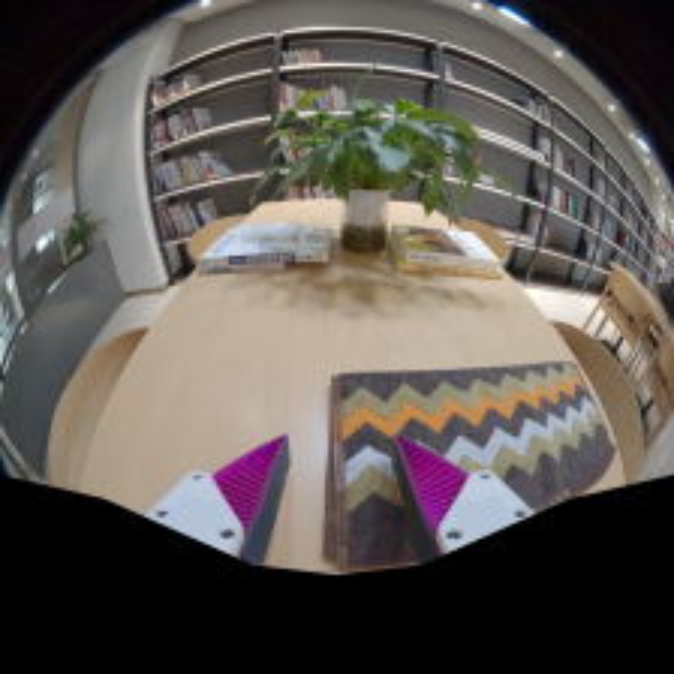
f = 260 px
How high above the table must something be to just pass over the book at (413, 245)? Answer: It reaches 4.3 centimetres.
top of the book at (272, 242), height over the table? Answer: Its top is 3.8 centimetres up.
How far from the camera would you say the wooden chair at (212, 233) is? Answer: That's 75.9 centimetres.
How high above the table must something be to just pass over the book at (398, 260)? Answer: It reaches 1.9 centimetres.
